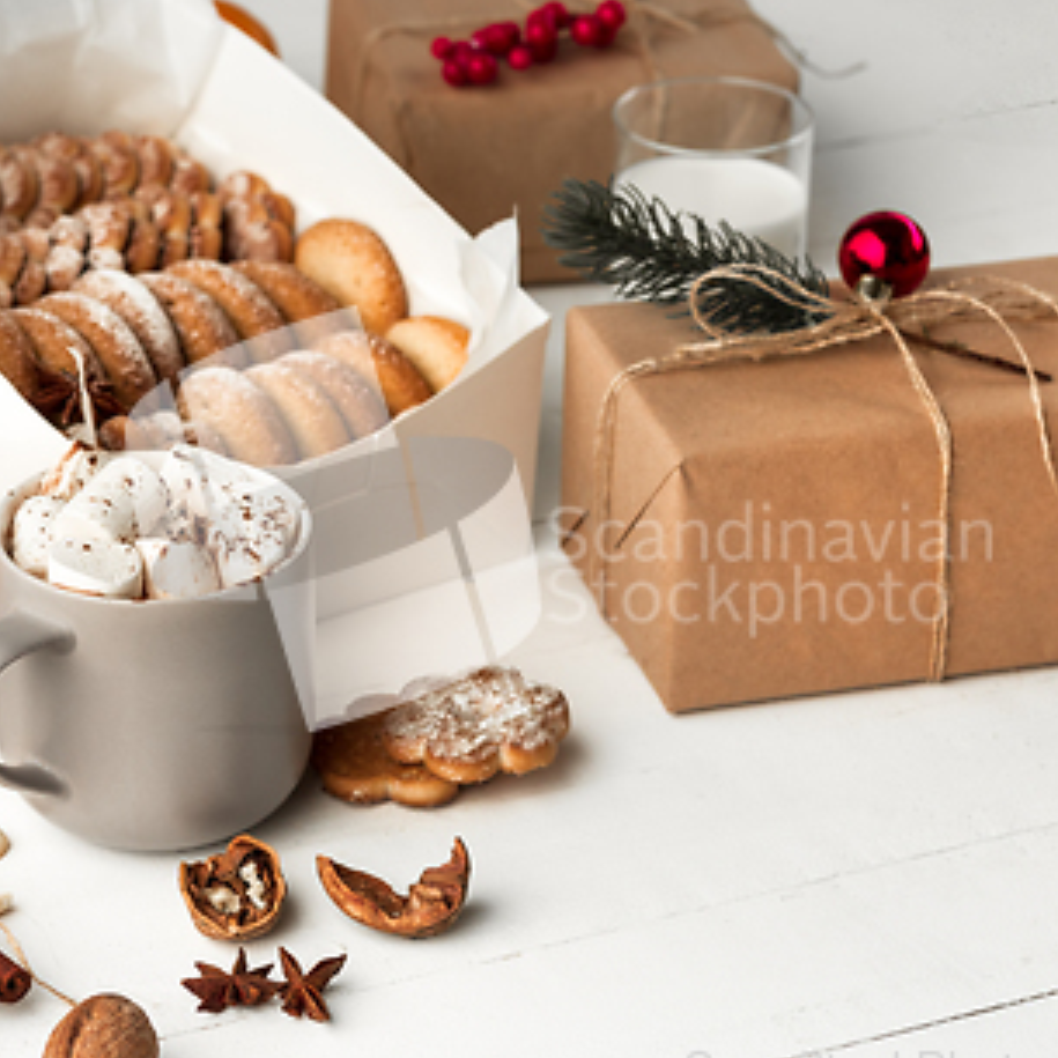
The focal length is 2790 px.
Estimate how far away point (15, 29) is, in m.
1.123
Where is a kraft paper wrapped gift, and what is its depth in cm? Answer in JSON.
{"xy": [855, 490], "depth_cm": 86.3}
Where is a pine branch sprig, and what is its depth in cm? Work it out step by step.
Pixel: (674, 258)
Endpoints: (546, 213), (813, 317)
Span in pixels = √((813 − 546)² + (317 − 213)²) = 287 px
Physical span ≈ 9.5 cm
Depth = focal length × physical span / span in pixels = 2790 × 9.5 / 287 = 92.4 cm
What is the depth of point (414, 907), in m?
0.792
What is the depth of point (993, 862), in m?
0.824
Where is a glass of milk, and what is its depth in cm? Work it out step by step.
Pixel: (719, 154)
Endpoints: (615, 105), (806, 192)
Span in pixels = √((806 − 615)² + (192 − 105)²) = 210 px
Physical span ≈ 8.0 cm
Depth = focal length × physical span / span in pixels = 2790 × 8.0 / 210 = 106.3 cm
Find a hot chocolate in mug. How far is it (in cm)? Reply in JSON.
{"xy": [137, 698], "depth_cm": 78.2}
